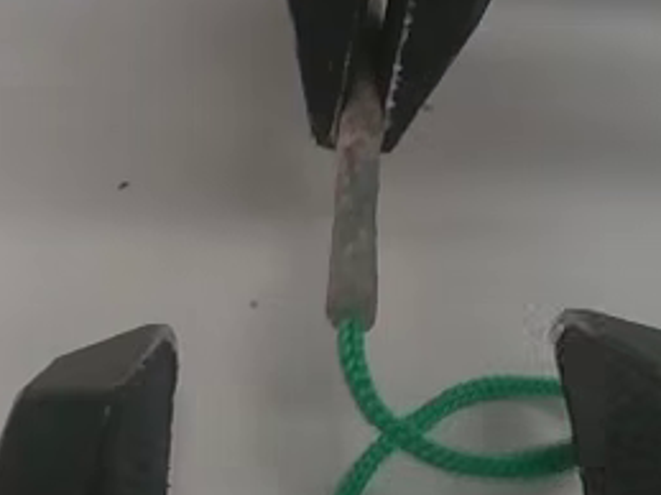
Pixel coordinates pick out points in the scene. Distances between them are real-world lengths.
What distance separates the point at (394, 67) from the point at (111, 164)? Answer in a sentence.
It comes to 41 mm.
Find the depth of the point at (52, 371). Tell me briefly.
Close to 80 mm.
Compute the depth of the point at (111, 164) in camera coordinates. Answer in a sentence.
I'd estimate 128 mm.
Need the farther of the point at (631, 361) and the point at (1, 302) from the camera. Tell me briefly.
The point at (1, 302).
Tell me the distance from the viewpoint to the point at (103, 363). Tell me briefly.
81 mm or so.
